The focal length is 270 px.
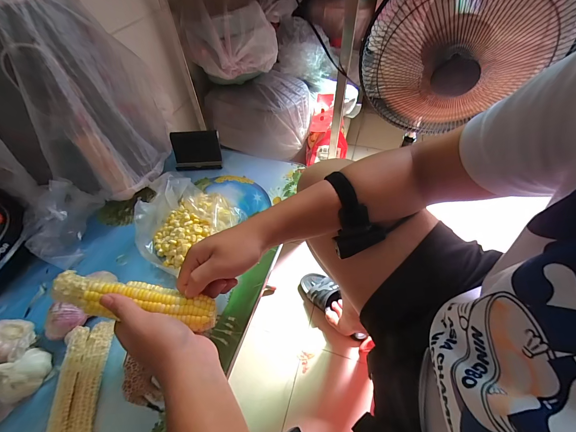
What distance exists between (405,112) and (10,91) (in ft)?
2.350

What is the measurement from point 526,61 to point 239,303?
659 mm

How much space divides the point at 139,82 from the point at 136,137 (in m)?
0.127

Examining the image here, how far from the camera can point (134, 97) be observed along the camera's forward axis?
505 mm

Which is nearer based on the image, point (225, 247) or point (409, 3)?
point (225, 247)

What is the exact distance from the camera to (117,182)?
46.0 cm

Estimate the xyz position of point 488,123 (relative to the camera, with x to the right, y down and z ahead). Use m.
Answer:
(0.195, -0.090, 0.258)

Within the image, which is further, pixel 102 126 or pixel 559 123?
pixel 102 126

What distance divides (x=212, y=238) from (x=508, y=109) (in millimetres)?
324

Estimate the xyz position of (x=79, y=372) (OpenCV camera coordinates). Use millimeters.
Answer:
(-259, 194, 330)

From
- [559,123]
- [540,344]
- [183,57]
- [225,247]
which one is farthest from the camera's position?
[183,57]

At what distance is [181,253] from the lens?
0.420 meters

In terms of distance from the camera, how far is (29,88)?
362 mm

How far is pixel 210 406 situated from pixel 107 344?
0.718 feet

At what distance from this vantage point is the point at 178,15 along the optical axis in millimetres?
723

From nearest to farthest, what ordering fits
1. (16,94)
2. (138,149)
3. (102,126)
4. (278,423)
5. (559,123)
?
(559,123)
(16,94)
(102,126)
(138,149)
(278,423)

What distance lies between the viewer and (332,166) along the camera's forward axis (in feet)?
1.536

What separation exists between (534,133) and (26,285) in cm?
69.0

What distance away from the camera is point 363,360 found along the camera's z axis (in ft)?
2.543

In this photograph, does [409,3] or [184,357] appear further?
[409,3]

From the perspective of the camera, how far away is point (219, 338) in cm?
36.4

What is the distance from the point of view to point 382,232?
14.76 inches

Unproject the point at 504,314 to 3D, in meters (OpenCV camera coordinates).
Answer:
(0.157, 0.071, 0.193)
